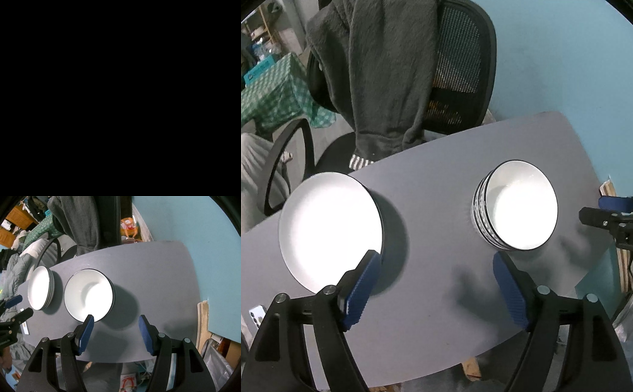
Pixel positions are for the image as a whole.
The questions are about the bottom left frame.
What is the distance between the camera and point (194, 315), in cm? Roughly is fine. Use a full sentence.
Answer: The depth of point (194, 315) is 21 centimeters.
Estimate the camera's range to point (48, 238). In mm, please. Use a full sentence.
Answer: The range from the camera to point (48, 238) is 943 millimeters.
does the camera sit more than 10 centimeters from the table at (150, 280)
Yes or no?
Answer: Yes
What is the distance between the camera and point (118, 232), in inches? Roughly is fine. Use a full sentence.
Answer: The camera sees point (118, 232) at a depth of 10 inches.
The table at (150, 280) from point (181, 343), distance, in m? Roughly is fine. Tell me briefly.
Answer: Straight-line distance, the table at (150, 280) to point (181, 343): 0.20 meters.
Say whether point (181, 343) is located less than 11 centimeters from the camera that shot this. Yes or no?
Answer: Yes
